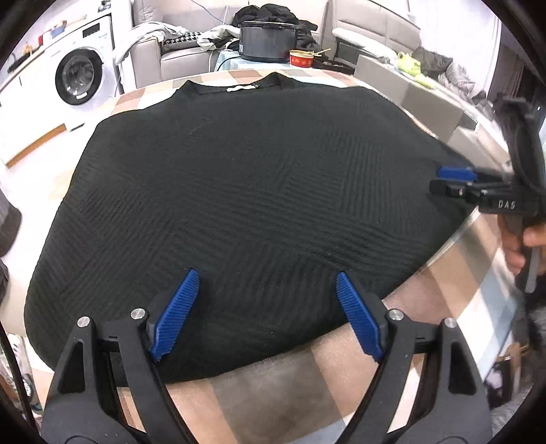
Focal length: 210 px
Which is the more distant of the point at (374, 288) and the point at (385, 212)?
The point at (385, 212) is the more distant one.

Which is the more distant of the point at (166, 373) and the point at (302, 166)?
The point at (302, 166) is the more distant one.

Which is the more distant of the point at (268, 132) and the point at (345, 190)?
The point at (268, 132) is the more distant one.

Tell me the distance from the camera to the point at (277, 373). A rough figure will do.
I'd estimate 98mm.

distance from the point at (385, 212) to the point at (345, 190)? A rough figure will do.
It's about 40mm.

